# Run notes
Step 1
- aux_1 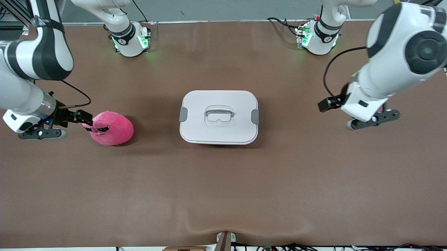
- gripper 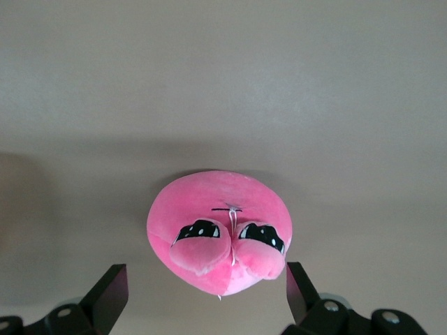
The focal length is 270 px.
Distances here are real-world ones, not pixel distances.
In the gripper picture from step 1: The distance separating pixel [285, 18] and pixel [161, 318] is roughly 513 millimetres.
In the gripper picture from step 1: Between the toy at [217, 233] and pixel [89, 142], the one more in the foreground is the toy at [217, 233].
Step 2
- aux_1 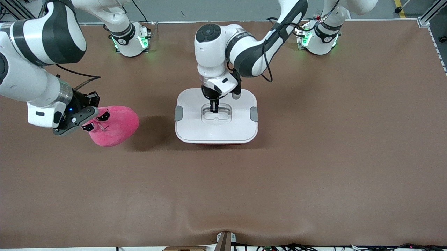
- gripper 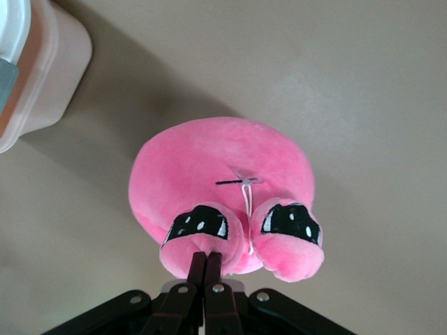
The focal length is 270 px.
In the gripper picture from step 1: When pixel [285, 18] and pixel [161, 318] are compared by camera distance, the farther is pixel [161, 318].
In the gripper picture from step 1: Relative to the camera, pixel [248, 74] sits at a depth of 386 millimetres.
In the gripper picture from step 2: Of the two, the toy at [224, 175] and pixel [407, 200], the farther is pixel [407, 200].
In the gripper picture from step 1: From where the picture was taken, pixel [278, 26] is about 374 millimetres away.
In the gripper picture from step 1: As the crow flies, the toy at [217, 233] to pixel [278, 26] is 297 millimetres.
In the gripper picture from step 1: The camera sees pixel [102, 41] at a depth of 377 millimetres.
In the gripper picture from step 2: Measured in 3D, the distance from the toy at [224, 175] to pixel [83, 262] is 502 millimetres.
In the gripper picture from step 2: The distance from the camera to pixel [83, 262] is 569 millimetres.
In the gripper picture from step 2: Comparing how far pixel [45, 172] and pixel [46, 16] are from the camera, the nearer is pixel [46, 16].
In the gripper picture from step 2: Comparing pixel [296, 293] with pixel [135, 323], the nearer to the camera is pixel [135, 323].
